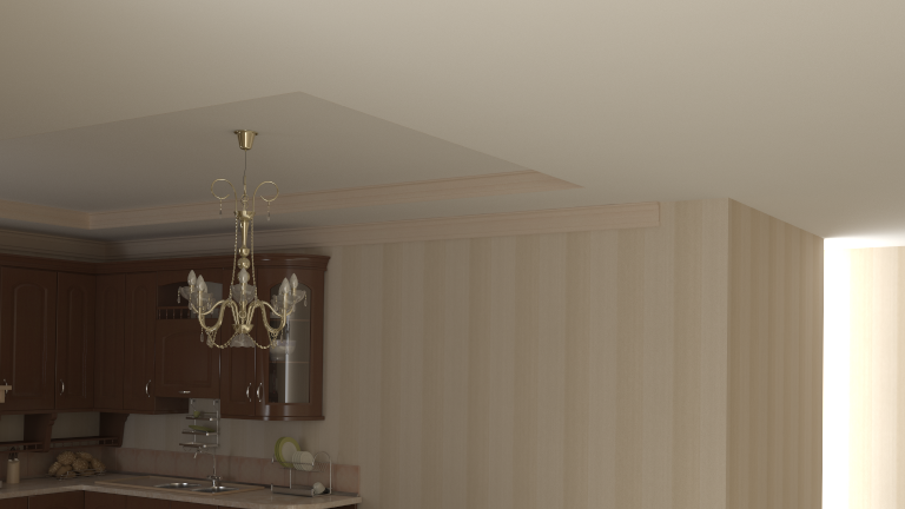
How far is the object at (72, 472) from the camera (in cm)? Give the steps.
Endpoints: (49, 470), (104, 471)
True size ≈ 38.3 cm
Size in the image = √((104 − 49)² + (471 − 470)²) = 55 px
Focal length ≈ 1050 px
Distance from the camera = focal length × true size ÷ size in the image = 1050 × 38.3 ÷ 55 = 731.2 cm
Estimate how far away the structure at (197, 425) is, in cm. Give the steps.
Endpoints: (200, 398), (200, 452)
True size ≈ 36.7 cm
Size in the image = 452 − 398 = 54 px
Distance from the camera = focal length × true size ÷ size in the image = 1050 × 36.7 ÷ 54 = 713.6 cm
